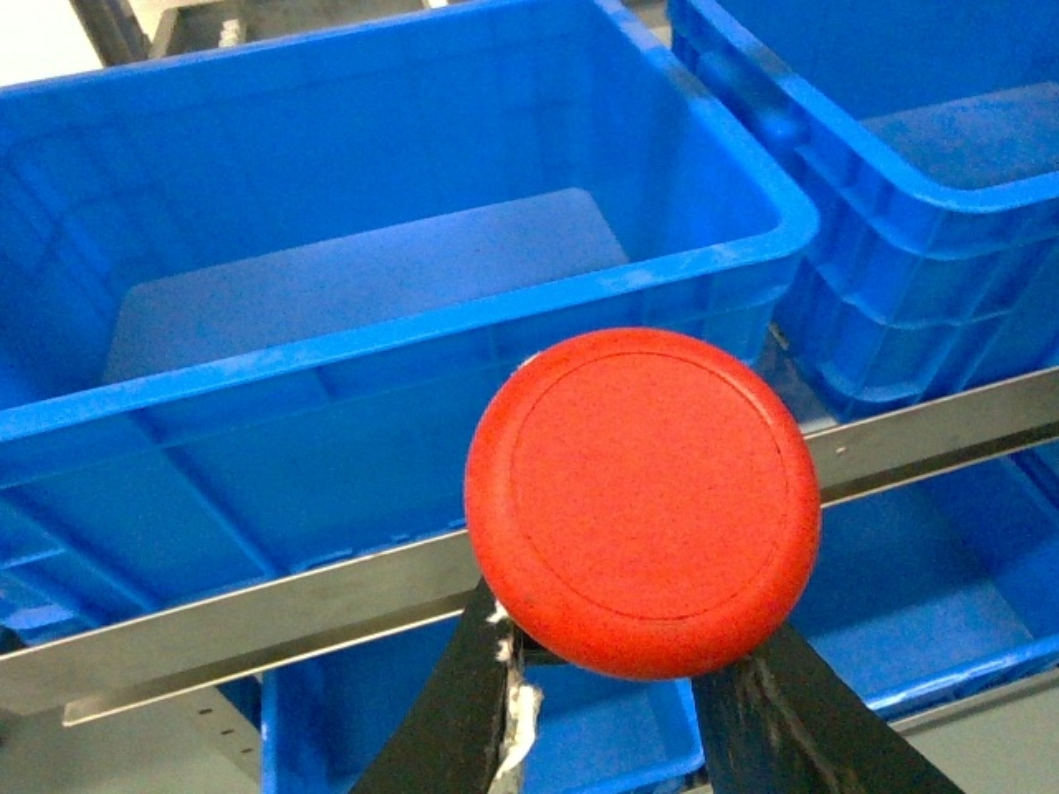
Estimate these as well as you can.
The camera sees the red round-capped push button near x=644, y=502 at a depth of 2.5in.
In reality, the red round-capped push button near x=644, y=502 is 1.4in wide.
